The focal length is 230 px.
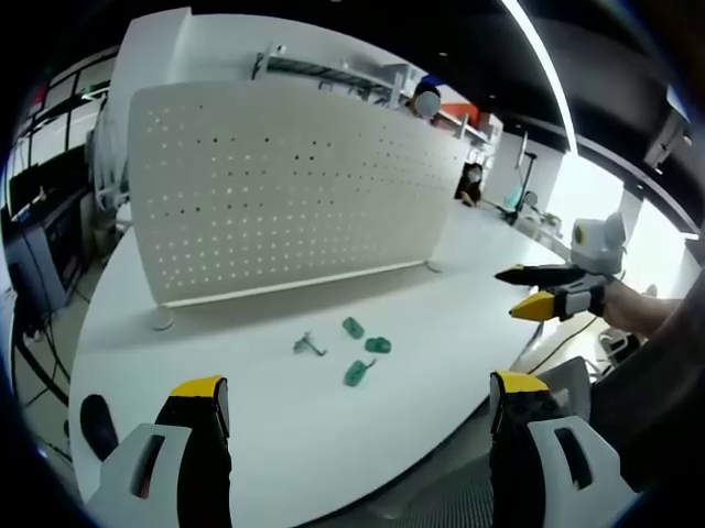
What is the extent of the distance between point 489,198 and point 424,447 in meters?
5.28

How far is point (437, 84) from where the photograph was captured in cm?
293.3

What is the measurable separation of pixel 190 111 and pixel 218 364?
360 mm

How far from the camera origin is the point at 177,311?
1.079 feet

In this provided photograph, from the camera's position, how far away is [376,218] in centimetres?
49.0

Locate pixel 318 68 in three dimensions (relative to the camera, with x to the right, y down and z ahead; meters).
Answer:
(-0.389, -2.069, 1.739)

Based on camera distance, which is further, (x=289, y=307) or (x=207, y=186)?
(x=289, y=307)

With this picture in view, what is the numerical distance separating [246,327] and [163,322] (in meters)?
0.16

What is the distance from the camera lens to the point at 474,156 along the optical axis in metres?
3.73

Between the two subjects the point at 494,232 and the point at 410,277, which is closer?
the point at 410,277

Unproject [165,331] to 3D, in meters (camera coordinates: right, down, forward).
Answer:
(-0.321, 0.106, 0.286)

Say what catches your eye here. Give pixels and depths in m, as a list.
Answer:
- grey metal hook (306, 343): 0.356 m
- white table (277, 439): 0.214 m

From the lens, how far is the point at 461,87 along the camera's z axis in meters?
2.86

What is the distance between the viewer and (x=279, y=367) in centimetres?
30.5

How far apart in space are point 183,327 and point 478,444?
1.657 feet

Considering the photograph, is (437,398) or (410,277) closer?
(437,398)

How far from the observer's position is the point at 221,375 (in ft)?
0.87

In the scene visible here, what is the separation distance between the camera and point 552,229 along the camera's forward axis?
264.6 cm
